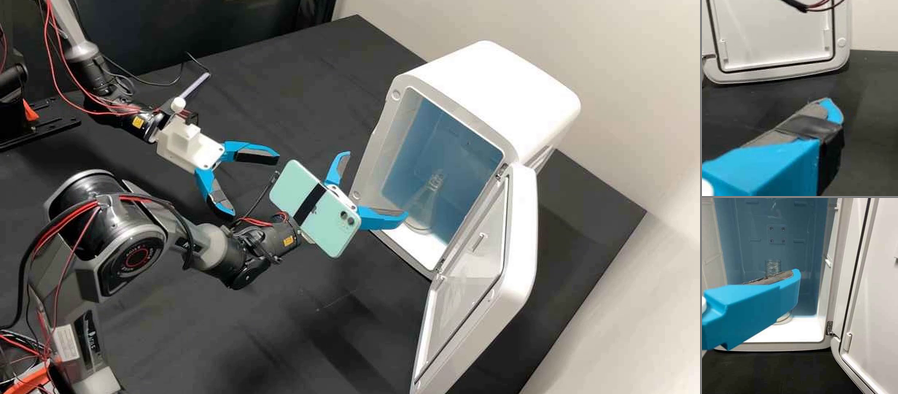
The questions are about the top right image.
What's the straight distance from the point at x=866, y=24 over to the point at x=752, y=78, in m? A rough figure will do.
0.31 metres

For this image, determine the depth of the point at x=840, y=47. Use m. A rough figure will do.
0.60 metres

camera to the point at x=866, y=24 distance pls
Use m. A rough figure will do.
0.74 metres

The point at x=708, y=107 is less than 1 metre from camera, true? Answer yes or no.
yes

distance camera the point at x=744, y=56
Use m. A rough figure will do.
0.58 metres

